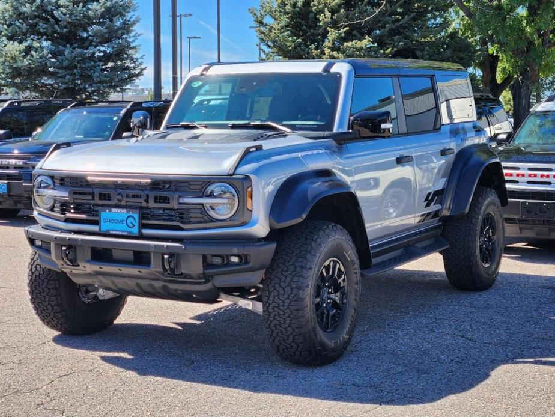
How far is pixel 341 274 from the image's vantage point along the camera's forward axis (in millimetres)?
5301

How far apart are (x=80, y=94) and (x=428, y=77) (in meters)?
21.3

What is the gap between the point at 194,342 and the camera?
5680 millimetres

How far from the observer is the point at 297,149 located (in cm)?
525

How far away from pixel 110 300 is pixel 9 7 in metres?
22.3

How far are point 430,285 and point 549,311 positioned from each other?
141cm

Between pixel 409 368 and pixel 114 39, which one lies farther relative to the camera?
pixel 114 39

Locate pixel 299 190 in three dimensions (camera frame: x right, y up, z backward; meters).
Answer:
(0.13, 0.11, -4.94)

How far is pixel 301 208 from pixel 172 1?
16167 millimetres

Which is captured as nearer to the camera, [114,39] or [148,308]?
[148,308]

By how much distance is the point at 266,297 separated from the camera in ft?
16.0

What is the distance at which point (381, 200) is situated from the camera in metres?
6.11

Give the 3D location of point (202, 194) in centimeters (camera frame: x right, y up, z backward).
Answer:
(-44, 8, -473)

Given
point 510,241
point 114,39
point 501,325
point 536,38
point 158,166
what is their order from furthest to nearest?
point 114,39, point 536,38, point 510,241, point 501,325, point 158,166

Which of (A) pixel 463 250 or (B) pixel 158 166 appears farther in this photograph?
(A) pixel 463 250

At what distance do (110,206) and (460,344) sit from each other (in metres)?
2.59

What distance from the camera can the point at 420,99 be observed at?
7.06 m

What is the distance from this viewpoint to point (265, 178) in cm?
477

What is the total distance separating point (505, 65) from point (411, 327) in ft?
62.7

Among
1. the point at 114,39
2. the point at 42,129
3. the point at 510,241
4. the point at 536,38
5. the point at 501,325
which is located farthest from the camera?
the point at 114,39

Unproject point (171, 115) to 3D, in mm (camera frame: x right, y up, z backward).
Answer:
(-865, 757, -6570)

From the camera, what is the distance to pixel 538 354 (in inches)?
213

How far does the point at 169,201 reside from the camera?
15.8 feet
